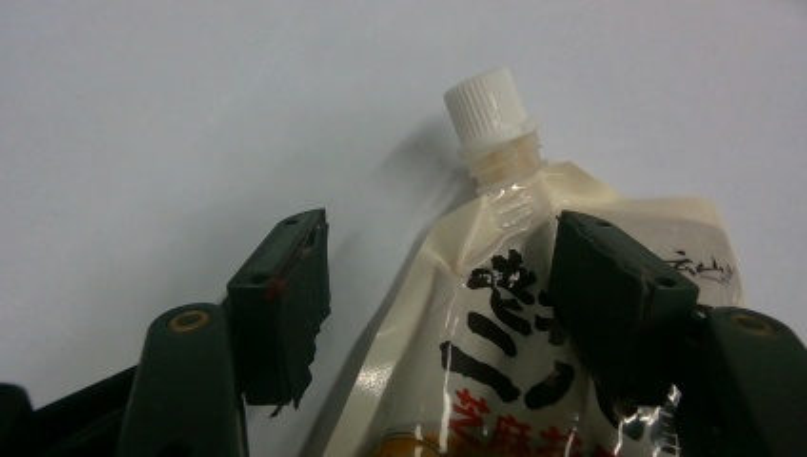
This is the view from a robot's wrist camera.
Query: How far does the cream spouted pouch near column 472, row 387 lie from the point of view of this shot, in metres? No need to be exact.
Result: 0.08
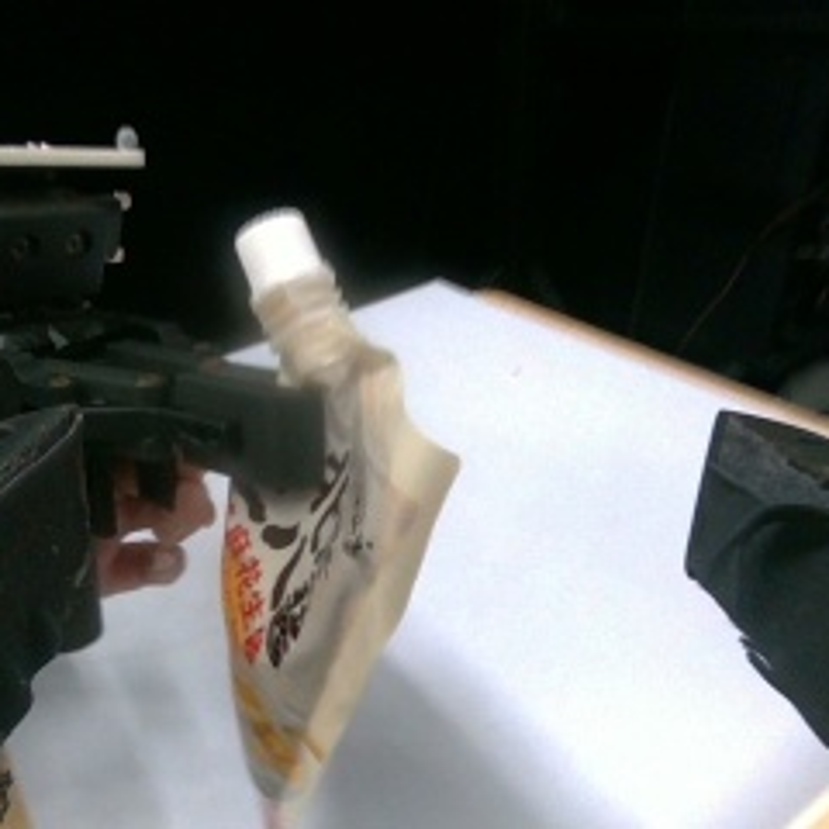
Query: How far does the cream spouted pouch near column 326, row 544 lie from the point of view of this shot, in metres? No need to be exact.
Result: 0.15
